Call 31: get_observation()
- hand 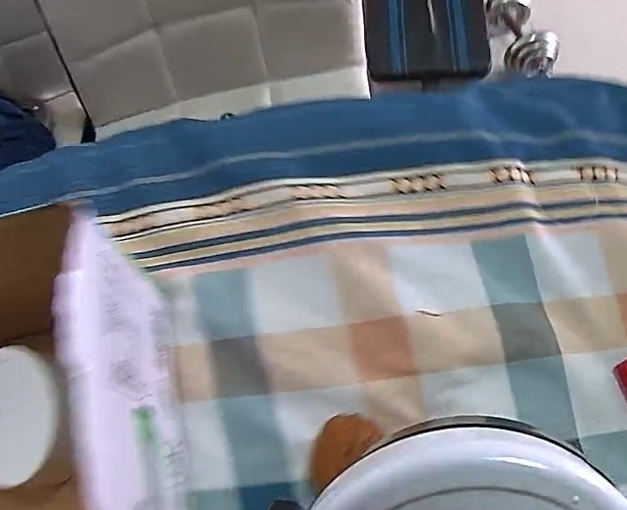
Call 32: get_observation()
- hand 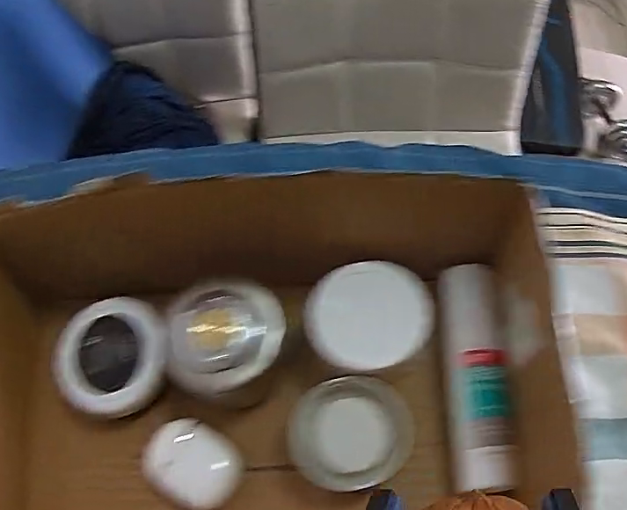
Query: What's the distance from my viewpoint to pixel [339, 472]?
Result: 11.4 inches
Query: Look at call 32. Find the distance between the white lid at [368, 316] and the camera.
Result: 12.5 inches
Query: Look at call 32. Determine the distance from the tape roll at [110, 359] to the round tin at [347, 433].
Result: 6.5 inches
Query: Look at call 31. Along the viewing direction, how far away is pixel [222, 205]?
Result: 13.2 inches
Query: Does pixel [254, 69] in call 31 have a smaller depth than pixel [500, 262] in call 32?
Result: nope
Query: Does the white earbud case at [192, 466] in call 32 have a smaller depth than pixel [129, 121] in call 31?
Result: yep
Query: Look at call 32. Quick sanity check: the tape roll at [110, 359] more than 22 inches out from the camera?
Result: nope
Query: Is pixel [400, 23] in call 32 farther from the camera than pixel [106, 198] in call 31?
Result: yep
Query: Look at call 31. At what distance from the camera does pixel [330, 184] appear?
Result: 13.0 inches
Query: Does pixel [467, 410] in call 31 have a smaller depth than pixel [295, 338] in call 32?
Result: yep
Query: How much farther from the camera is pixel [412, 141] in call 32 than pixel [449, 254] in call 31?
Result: 21.9 inches
